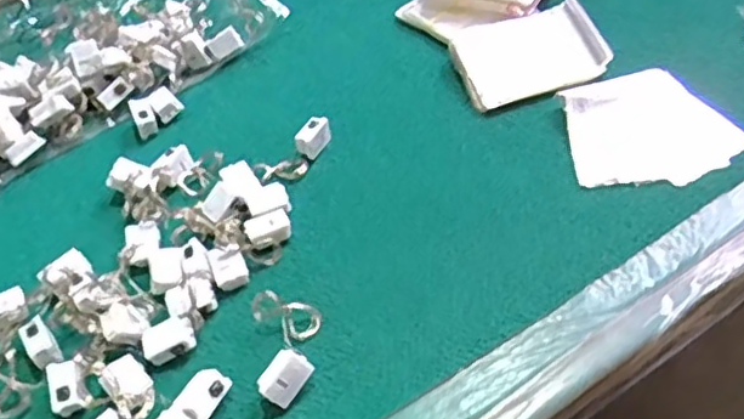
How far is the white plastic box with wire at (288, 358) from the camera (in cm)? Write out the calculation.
Endpoints: (295, 301), (279, 408)
True size ≈ 6.1 cm
Apparent size = √((295 − 279)² + (408 − 301)²) = 108 px
Focal length ≈ 730 px
Distance = focal length × true size / apparent size = 730 × 6.1 / 108 = 41.2 cm
